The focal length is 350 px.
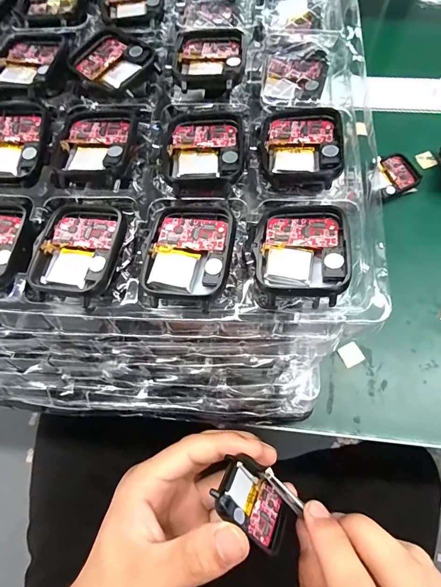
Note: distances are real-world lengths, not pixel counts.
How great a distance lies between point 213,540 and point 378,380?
6.20 inches

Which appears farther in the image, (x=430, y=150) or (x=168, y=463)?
(x=430, y=150)

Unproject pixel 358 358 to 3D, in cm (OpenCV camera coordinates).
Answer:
(10.3, 4.9, 26.5)

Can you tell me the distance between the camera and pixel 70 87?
7.55 inches

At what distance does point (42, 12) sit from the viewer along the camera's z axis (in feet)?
0.72

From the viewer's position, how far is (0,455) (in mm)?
892

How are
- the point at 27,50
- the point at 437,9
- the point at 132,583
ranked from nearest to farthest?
the point at 132,583, the point at 27,50, the point at 437,9

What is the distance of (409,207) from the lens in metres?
0.30

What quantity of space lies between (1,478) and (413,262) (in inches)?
40.40

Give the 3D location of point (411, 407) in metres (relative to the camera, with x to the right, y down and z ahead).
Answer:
(0.135, 0.080, 0.251)

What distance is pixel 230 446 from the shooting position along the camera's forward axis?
20.7cm

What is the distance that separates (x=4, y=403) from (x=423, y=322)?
1.014ft

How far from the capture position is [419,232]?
0.972 ft

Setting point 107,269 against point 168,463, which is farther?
point 168,463

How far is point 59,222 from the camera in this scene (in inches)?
6.48

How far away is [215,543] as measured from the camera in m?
0.17

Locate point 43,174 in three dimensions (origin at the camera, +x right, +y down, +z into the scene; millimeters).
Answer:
(-86, -58, 172)

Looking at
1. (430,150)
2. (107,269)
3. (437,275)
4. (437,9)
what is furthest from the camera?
(437,9)

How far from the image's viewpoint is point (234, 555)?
16.9 cm

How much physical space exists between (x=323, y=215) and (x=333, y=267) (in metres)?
0.03

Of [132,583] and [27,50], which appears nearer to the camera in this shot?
[132,583]

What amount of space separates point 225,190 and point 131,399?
0.471 feet

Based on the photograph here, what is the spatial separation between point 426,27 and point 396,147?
514 millimetres
